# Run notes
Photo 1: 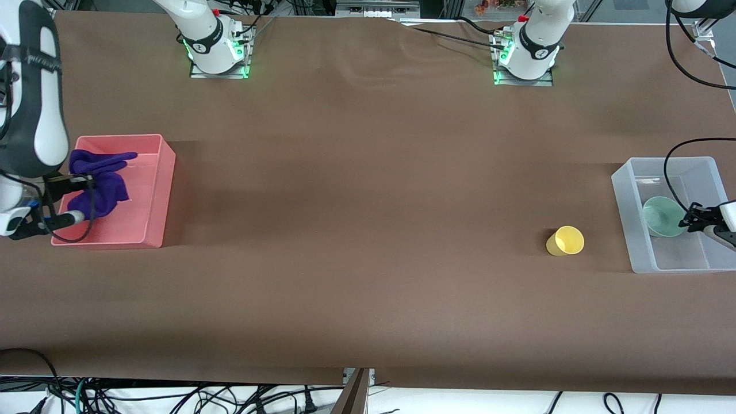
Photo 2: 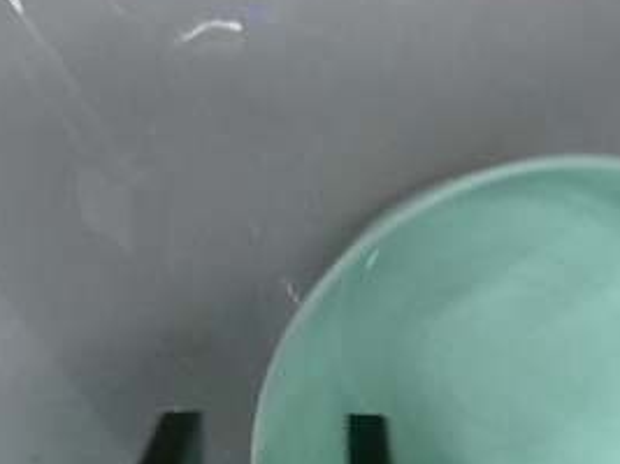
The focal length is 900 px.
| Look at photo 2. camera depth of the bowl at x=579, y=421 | 22.0 cm |
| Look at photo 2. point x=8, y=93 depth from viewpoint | 19.5 cm |
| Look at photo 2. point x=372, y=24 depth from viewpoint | 19.5 cm |
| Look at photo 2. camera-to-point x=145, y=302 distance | 21.1 cm |
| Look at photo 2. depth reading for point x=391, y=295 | 21.3 cm |
